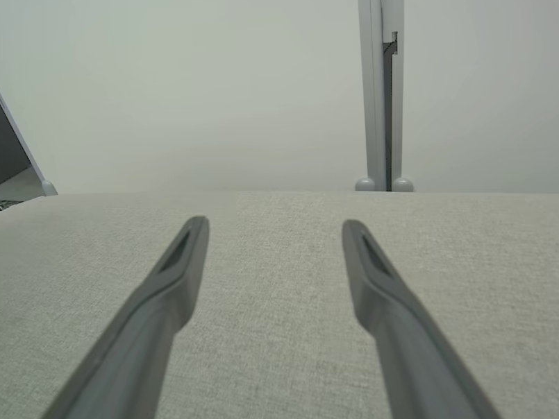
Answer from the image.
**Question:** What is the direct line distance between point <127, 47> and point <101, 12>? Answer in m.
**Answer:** 0.083 m

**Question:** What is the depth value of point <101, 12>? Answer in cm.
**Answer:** 68.6 cm

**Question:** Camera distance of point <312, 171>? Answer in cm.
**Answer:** 70.6 cm

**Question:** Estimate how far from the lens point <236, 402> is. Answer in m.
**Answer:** 0.183 m

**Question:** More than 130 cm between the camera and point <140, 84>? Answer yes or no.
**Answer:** No

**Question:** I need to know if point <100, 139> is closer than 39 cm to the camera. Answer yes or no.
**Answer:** No

